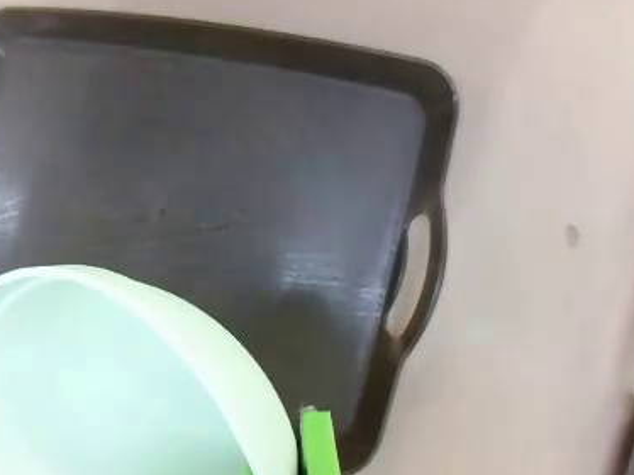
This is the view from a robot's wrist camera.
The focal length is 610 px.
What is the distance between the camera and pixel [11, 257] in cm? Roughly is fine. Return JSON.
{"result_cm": 45}
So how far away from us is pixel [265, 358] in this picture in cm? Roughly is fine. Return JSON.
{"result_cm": 42}
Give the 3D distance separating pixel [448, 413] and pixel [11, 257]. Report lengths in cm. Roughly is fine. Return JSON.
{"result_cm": 36}
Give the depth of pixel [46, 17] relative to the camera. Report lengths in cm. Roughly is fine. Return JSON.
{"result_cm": 44}
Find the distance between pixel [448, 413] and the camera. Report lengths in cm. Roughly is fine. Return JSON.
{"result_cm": 41}
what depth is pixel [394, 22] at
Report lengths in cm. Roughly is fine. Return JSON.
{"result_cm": 44}
